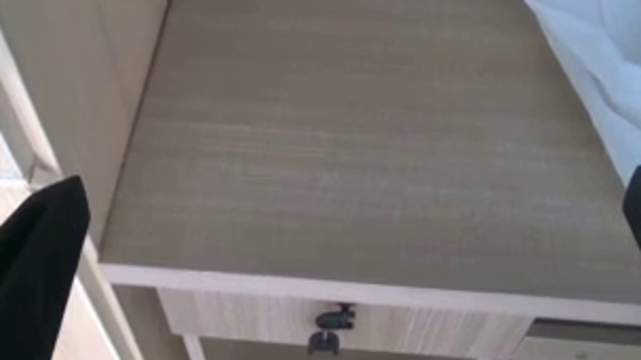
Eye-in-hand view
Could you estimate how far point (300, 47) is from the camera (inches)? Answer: ~24.2 in
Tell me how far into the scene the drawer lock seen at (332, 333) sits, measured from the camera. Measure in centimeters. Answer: ~53.0 cm
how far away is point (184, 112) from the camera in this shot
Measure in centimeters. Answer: ~56.1 cm
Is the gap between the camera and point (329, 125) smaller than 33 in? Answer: yes
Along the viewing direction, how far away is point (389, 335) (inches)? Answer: ~22.4 in
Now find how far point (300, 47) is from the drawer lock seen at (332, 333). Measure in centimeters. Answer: ~24.6 cm
